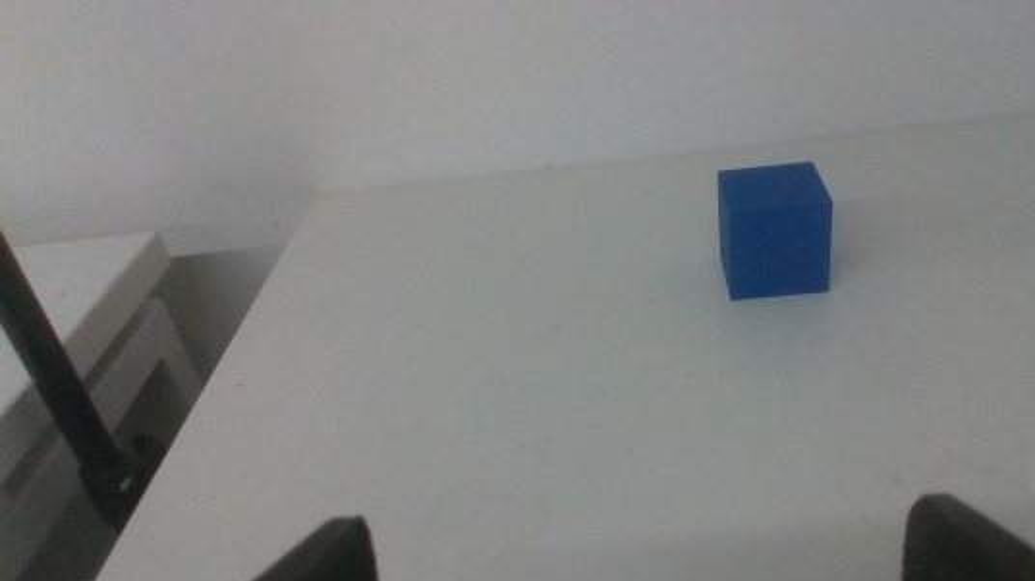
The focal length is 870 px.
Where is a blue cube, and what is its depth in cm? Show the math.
Position in the image: (775, 203)
Endpoints: (770, 167), (782, 294)
Size in pixels = sqrt((782 - 770)^2 + (294 - 167)^2) = 128 px
Physical size: about 6.7 cm
Distance = focal length * physical size / size in pixels = 870 * 6.7 / 128 = 45.5 cm
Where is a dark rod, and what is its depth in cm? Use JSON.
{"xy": [105, 473], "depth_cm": 48.9}
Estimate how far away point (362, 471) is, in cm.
37.1
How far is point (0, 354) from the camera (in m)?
0.493
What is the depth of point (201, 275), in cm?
67.2
